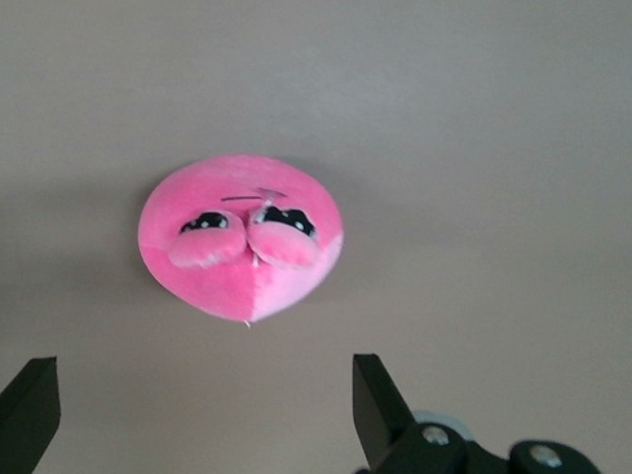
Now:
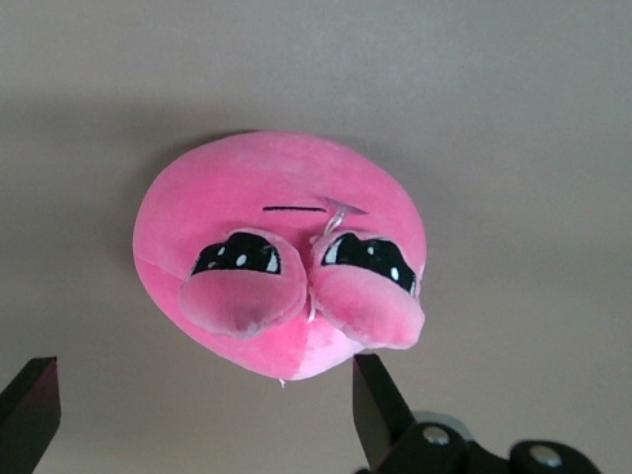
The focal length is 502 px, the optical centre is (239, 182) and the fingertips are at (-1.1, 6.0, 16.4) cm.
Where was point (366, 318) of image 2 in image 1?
[279, 249]
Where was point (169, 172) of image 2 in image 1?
[159, 187]
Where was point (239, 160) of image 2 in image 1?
[205, 172]
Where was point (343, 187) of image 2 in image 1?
[273, 184]
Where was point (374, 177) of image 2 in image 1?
[297, 177]
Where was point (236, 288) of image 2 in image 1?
[201, 237]
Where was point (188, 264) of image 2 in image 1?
[175, 239]
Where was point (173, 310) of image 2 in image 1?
[166, 274]
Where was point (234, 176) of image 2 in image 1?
[202, 182]
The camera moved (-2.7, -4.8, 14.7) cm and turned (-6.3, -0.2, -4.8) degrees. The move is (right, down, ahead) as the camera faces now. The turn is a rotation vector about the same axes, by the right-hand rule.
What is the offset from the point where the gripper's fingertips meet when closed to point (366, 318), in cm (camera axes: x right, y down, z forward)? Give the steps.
Match in image 1: (279, 249)
Lens distortion: small
Without the rotation = (279, 249) rotated by (6.3, 0.2, 4.8) degrees = (277, 197)
Parallax in y = 197 - 318 = -121 px
Pixels from centre = 197 - 182 = 15 px
Depth = (focal length × move down - pixels from centre × move ahead) / parallax = (502 × (-4.8) - 15 × 14.7) / (-121) = (-2409.6 - 220.5) / (-121) = -2630.1 / (-121) = 21.7 cm
Right of the camera = (x - centre x) × depth / focal length = (366 - 239) × 21.7 / 502 = 5.5 cm
Down from the camera = (y - centre y) × depth / focal length = (318 - 182) × 21.7 / 502 = 5.9 cm
From the fingertips = (right, down, depth) - fingertips = (5.5, 5.9, 21.7) - (-1.1, 6.0, 16.4) = (6.6, -0.1, 5.3) cm
Between the fingers? no
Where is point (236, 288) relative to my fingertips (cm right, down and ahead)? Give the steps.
Match in image 1: (201, 237)
Lens distortion: small
Without the rotation = (201, 237) rotated by (6.3, 0.2, 4.8) degrees = (201, 178)
Parallax in y = 178 - 288 = -110 px
Pixels from centre = 178 - 182 = -4 px
Depth = (focal length × move down - pixels from centre × move ahead) / parallax = (502 × (-4.8) - (-4) × 14.7) / (-110) = (-2409.6 - (-58.8)) / (-110) = -2350.8 / (-110) = 21.4 cm
Right of the camera = (x - centre x) × depth / focal length = (236 - 239) × 21.4 / 502 = -0.1 cm
Down from the camera = (y - centre y) × depth / focal length = (288 - 182) × 21.4 / 502 = 4.5 cm
From the fingertips = (right, down, depth) - fingertips = (-0.1, 4.5, 21.4) - (-1.1, 6.0, 16.4) = (1.0, -1.5, 5.0) cm
Between the fingers? no
